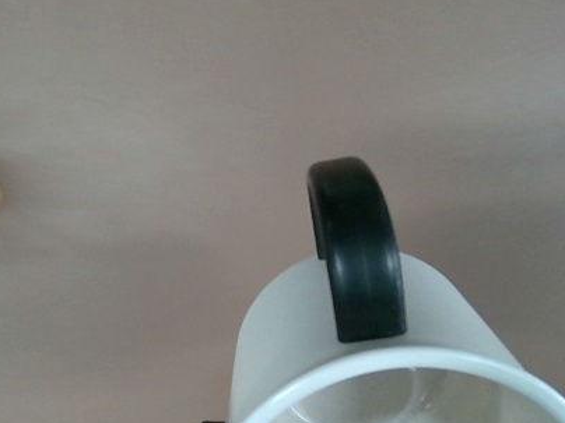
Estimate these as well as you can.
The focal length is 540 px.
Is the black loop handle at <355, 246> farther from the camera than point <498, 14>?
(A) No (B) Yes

A

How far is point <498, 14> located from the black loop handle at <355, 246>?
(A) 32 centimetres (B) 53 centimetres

A

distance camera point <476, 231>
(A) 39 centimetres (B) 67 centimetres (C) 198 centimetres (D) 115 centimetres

A

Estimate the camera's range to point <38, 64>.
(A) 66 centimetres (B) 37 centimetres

B

